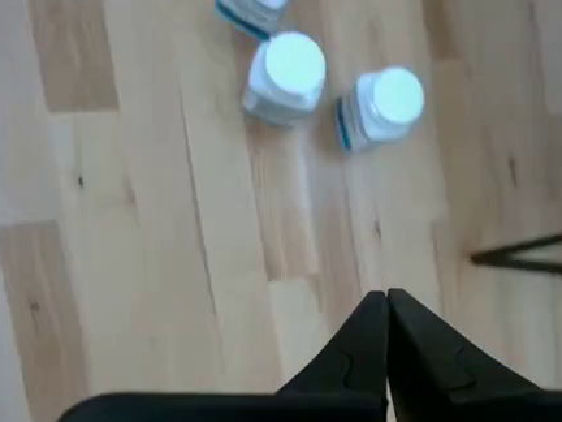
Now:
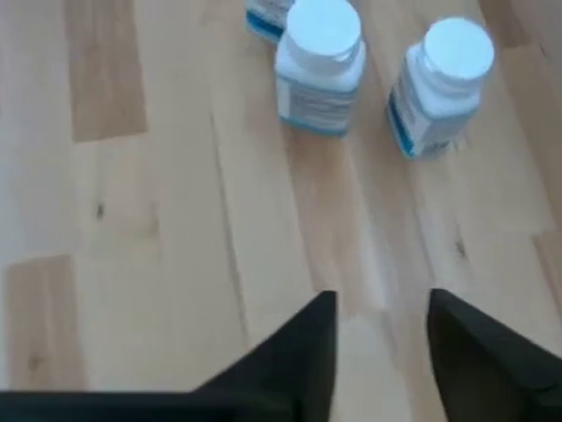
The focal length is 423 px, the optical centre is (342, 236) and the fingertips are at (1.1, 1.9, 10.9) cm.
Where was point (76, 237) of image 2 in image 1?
[57, 204]
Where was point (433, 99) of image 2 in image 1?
[374, 127]
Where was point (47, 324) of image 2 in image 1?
[41, 278]
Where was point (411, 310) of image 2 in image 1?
[335, 274]
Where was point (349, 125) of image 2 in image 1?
[301, 121]
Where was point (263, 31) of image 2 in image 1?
[233, 22]
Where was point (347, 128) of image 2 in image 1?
[299, 122]
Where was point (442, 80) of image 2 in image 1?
[382, 120]
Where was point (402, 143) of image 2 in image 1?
[343, 142]
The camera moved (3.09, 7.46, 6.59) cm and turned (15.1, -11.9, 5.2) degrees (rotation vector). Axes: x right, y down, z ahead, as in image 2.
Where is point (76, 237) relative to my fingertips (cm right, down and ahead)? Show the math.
Match in image 1: (57, 204)
Lens distortion: small
Corrected for the turn = (57, 204) rotated by (-15.1, 11.9, -5.2) degrees = (170, 334)
Disparity in y = 334 - 237 = 97 px
Pixels from centre = 334 - 236 = 98 px
Depth = (focal length * move down - pixels from centre * move ahead) / disparity = (423 * 7.46 - 98 * 6.59) / 97 = (3155.58 - 645.82) / 97 = 2509.76 / 97 = 25.9 cm
Right of the camera ≈ -16.5 cm
Down from the camera ≈ 0.1 cm
Offset = (right, down, depth) - fingertips = (-16.5, 0.1, 25.9) - (1.1, 1.9, 10.9) = (-17.6, -1.8, 15.0) cm
Would closing now pinch that exact spot? no
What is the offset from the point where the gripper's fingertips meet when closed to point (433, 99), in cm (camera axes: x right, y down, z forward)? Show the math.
Match in image 1: (374, 127)
Lens distortion: small
Corrected for the turn = (374, 127) rotated by (-15.1, 11.9, -5.2) degrees = (458, 233)
Disparity in y = 233 - 99 = 134 px
Pixels from centre = 233 - 236 = -3 px
Depth = (focal length * move down - pixels from centre * move ahead) / disparity = (423 * 7.46 - (-3) * 6.59) / 134 = (3155.58 - (-19.77)) / 134 = 3175.35 / 134 = 23.7 cm
Right of the camera = (x - centre x) * depth / focal length = (433 - 342) * 23.7 / 423 = 5.1 cm
Down from the camera = (y - centre y) * depth / focal length = (99 - 236) * 23.7 / 423 = -7.7 cm
Offset = (right, down, depth) - fingertips = (5.1, -7.7, 23.7) - (1.1, 1.9, 10.9) = (4.0, -9.6, 12.8) cm
Would closing now pinch that exact spot? no
